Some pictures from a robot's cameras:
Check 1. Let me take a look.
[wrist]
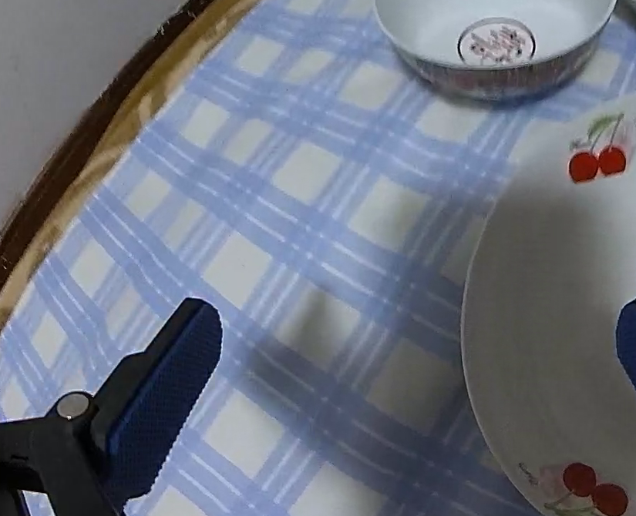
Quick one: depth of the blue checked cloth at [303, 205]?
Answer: 22.6 centimetres
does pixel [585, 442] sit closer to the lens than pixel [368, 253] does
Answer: Yes
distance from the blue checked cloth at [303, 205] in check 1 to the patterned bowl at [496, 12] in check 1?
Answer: 14.8 centimetres
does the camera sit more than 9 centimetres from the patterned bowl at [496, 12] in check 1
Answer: Yes
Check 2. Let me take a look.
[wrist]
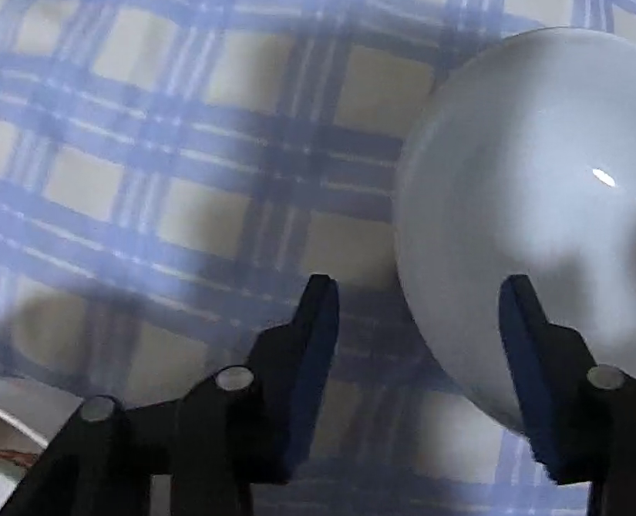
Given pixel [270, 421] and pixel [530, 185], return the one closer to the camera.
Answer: Pixel [270, 421]
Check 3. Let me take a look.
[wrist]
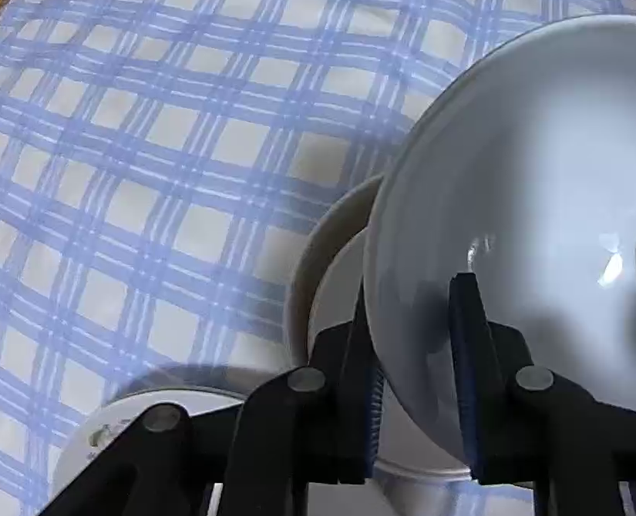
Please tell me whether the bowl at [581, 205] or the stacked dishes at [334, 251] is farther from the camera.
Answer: The stacked dishes
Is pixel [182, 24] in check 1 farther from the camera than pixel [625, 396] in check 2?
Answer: Yes
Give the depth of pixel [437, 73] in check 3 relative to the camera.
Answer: 27.7 centimetres
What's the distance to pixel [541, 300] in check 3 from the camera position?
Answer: 13.3 centimetres
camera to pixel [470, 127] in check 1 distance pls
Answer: 20.7 centimetres
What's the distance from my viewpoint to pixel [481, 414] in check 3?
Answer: 7.5 centimetres
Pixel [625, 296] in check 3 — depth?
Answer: 12.6 centimetres
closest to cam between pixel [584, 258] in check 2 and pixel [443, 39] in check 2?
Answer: Pixel [584, 258] in check 2
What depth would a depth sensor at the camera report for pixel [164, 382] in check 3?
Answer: 25.0 centimetres
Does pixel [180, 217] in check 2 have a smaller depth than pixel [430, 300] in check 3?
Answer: No
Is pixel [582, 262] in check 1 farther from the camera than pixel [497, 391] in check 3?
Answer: Yes
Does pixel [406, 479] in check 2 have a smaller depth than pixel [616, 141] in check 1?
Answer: Yes
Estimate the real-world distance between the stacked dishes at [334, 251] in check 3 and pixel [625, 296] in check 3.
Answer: 11.4 centimetres
